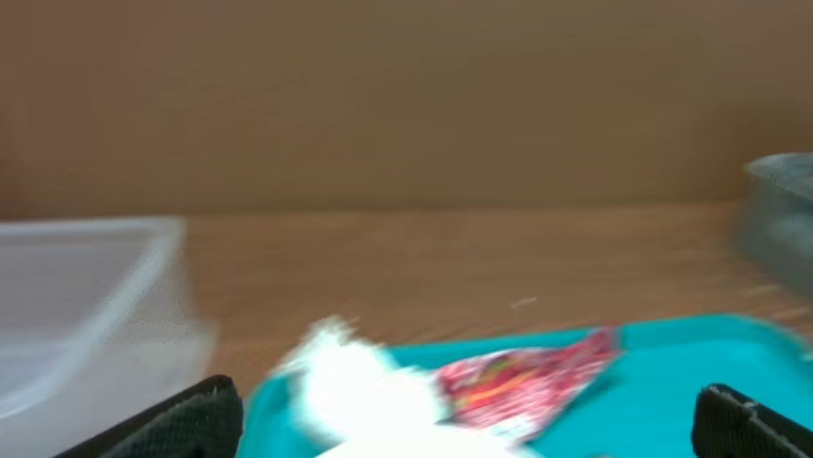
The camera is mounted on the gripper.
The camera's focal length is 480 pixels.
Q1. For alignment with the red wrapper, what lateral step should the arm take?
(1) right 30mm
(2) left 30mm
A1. (1)

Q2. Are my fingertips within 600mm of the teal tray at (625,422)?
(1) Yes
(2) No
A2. (1)

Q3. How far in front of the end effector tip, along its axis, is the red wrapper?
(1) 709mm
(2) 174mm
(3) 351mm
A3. (2)

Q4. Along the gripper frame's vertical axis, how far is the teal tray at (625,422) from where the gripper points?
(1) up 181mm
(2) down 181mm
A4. (2)

